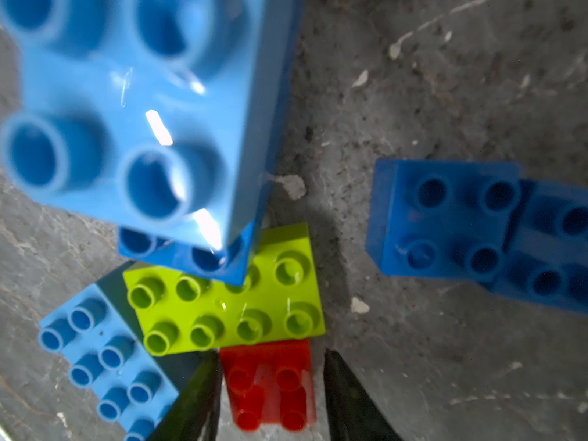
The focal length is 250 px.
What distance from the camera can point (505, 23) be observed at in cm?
7.8

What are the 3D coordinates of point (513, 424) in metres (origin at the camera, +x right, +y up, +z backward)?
(0.091, -0.079, -0.110)

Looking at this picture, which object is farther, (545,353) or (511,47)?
(545,353)

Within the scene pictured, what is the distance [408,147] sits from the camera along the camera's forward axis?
0.282 feet

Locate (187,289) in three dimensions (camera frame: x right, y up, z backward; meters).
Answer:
(-0.034, -0.021, -0.078)

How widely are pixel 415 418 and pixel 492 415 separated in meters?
0.03

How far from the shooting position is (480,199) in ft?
0.21

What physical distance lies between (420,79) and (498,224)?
0.152 ft

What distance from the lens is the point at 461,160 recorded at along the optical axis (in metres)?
0.09

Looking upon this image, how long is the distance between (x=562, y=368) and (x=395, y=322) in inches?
2.56

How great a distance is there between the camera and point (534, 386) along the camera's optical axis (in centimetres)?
10.6

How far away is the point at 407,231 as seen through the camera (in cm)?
7.2

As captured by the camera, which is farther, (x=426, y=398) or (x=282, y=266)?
(x=426, y=398)

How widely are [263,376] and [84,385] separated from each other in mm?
66

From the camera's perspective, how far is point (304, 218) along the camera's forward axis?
9.2 cm

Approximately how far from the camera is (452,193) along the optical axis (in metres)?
0.07

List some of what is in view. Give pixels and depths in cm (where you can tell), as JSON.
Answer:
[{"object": "light blue brick", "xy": [126, 115], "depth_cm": 3.0}, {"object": "lime green brick", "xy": [226, 304], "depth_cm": 7.9}, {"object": "blue toy block", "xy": [183, 264]}, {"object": "small red brick", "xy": [268, 386], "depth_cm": 8.6}]
